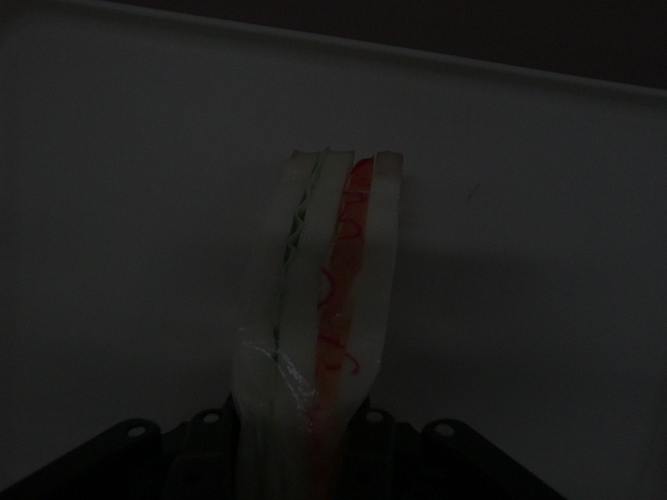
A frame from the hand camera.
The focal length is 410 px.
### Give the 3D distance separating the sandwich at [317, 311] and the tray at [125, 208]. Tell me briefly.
~130 mm

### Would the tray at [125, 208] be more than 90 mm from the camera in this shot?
Yes

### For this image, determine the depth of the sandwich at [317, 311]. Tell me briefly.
Depth: 120 mm.

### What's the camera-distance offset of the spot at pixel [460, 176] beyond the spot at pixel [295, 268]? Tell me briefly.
Something like 72 mm.

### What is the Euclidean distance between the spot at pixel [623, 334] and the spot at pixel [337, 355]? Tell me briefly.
approx 180 mm

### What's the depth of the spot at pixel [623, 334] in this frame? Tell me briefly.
Depth: 212 mm.

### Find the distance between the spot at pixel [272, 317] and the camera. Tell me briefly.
Maybe 120 mm.

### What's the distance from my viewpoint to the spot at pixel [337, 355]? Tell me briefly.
Roughly 115 mm.

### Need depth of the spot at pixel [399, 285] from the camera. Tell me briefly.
It's roughly 205 mm from the lens.

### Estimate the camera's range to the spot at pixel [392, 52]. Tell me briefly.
188 mm.

